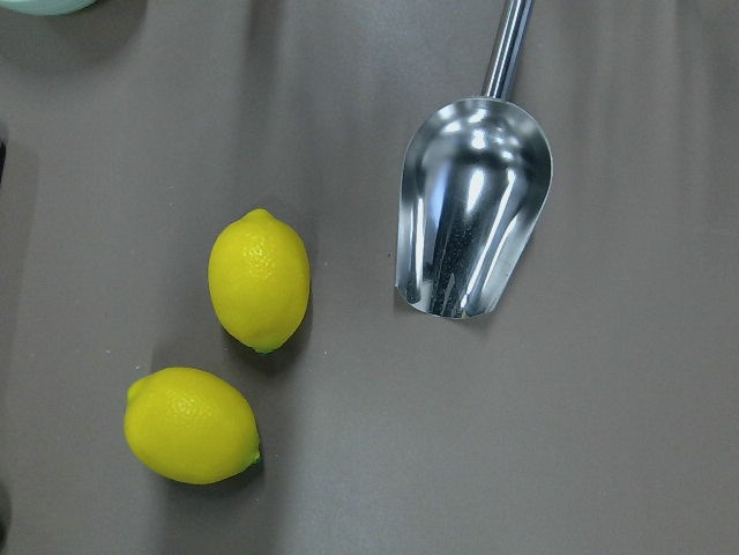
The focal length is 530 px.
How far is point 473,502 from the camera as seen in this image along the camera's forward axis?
37.7 cm

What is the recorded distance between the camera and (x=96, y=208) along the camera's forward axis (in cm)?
39.0

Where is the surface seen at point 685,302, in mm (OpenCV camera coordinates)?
(226, 19, 383)

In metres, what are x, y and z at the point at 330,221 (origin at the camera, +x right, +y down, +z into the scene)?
(-0.029, -0.039, 0.388)

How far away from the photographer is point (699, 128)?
390 millimetres

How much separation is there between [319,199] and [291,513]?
0.738 feet

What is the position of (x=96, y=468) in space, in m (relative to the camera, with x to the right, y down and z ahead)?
(-0.196, 0.138, 0.380)

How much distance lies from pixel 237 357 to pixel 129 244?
0.11 metres

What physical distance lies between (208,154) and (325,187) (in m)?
0.09

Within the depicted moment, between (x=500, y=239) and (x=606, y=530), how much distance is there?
0.718 feet

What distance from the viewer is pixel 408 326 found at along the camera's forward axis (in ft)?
1.26

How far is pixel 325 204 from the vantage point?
0.39 m

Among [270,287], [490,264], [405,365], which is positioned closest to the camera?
[270,287]

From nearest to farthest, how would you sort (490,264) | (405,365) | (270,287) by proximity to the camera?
(270,287), (490,264), (405,365)

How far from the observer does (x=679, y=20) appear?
39.5 cm

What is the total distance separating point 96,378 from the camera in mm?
383

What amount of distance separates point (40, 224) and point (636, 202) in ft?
1.43

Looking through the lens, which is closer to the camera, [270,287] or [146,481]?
[270,287]

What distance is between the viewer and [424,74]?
39.4 cm

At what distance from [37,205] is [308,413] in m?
0.25

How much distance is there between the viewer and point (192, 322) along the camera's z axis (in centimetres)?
38.5

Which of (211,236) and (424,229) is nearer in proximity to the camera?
(424,229)
